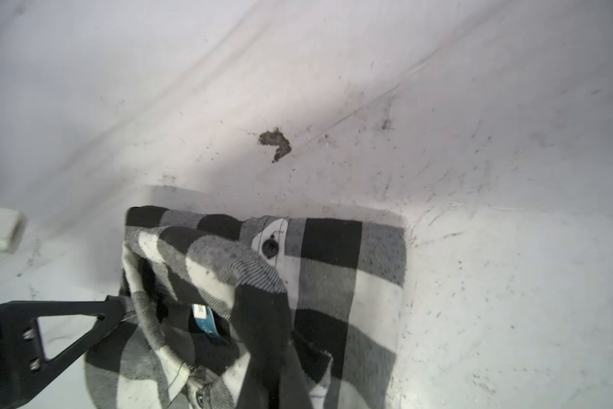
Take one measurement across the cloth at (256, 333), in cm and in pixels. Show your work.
Physical span ≈ 21.9 cm
Edges: (120, 324), (397, 343)
Span in the image = √((397 − 120)² + (343 − 324)²) = 278 px
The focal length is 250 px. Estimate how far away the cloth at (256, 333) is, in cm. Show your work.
Distance from the camera = focal length × physical span ÷ span in the image = 250 × 21.9 ÷ 278 = 19.7 cm
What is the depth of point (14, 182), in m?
0.359
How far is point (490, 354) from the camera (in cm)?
16.6
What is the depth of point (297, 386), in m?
0.072
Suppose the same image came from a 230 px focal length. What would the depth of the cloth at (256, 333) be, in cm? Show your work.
Distance from the camera = focal length × physical span ÷ span in the image = 230 × 21.9 ÷ 278 = 18.1 cm
